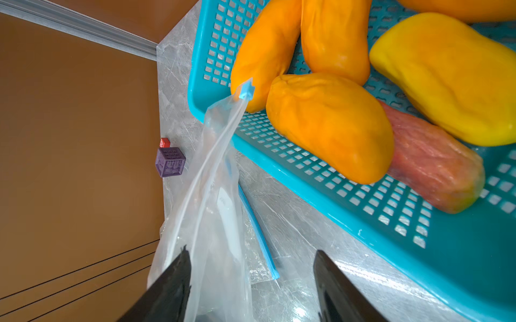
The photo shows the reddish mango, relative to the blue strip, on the right.
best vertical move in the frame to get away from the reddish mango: down
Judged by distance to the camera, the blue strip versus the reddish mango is farther.
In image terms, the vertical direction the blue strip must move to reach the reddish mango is up.
